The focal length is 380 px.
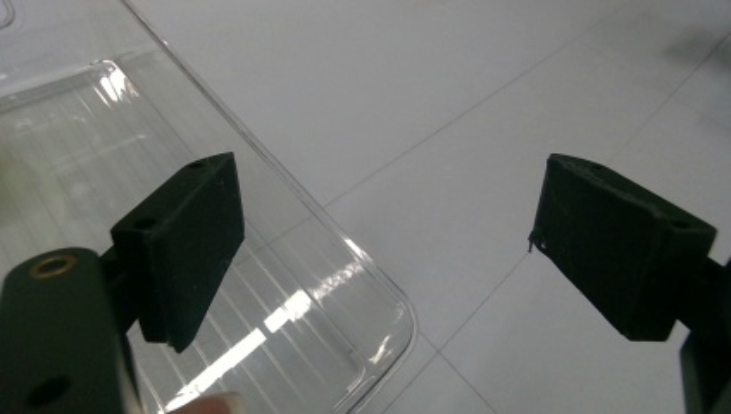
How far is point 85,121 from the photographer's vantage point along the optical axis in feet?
0.696

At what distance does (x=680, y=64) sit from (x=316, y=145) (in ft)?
1.155

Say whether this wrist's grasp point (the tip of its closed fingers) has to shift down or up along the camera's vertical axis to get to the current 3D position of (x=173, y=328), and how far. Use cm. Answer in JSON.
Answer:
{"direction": "down", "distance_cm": 2.8}

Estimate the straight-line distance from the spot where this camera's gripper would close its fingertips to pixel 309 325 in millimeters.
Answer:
84

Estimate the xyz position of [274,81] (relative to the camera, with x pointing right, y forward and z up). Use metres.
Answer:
(-0.060, 0.249, 0.083)

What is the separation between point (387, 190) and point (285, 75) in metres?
0.113

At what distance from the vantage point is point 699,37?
0.375 m

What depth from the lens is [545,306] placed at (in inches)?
7.34

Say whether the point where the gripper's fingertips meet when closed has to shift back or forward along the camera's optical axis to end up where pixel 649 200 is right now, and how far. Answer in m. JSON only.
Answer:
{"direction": "back", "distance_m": 0.036}

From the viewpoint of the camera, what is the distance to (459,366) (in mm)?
164

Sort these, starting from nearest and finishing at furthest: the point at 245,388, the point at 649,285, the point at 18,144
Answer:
the point at 649,285 → the point at 245,388 → the point at 18,144

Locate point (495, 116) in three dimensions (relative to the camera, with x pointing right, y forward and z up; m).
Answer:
(0.091, 0.263, 0.064)

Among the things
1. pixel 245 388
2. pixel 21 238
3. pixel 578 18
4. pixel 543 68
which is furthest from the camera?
pixel 578 18

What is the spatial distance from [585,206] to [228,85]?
224 millimetres

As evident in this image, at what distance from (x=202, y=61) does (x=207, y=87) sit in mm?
27

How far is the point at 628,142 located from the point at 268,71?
0.857 ft

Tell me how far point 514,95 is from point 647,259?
0.777ft

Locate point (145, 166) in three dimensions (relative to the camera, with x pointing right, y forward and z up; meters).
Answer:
(-0.118, 0.200, 0.022)

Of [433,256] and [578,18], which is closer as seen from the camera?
[433,256]

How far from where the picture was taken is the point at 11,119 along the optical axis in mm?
207

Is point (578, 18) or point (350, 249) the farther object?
point (578, 18)

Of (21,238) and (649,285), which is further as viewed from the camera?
(21,238)

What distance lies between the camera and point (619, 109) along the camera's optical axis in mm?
290

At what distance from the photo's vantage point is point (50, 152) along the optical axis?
0.650ft

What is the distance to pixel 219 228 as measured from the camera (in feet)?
0.293

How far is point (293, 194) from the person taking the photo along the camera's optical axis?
201 millimetres

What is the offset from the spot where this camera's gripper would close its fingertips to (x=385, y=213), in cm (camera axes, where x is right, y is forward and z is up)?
(0.6, 9.5, -0.8)
